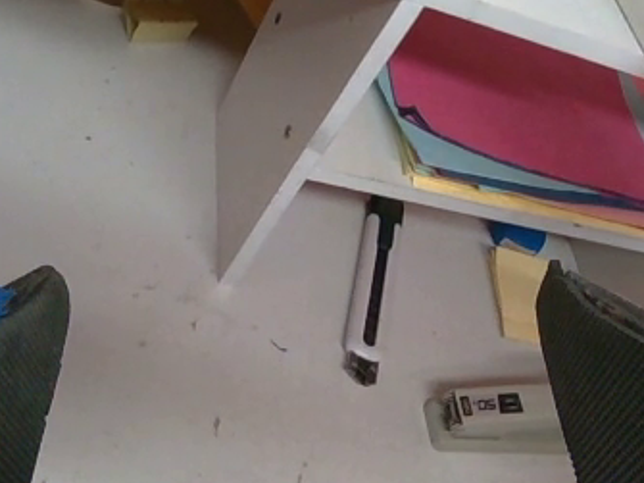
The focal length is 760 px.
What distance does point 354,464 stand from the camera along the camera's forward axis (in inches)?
17.89

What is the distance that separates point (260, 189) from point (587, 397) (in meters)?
0.322

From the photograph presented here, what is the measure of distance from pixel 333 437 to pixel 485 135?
0.665 feet

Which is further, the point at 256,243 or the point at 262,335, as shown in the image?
the point at 262,335

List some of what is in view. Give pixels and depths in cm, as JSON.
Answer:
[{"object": "pen", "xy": [371, 287], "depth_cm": 52.2}]

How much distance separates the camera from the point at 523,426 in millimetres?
478

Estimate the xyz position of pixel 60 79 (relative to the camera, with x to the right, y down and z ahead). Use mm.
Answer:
(-183, -113, 519)

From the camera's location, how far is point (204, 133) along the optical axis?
1.802 ft

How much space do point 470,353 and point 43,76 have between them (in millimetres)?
356

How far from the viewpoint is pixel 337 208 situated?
564 millimetres

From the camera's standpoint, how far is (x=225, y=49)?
612 millimetres

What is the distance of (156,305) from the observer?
1.496 ft

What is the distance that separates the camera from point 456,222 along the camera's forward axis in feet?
2.004

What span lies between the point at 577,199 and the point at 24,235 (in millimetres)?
336

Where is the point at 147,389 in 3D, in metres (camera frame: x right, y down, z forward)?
(-0.097, 0.082, 0.424)

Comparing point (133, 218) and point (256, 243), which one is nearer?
point (256, 243)

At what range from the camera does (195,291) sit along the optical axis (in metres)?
0.472

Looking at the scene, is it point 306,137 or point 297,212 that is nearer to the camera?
point 306,137
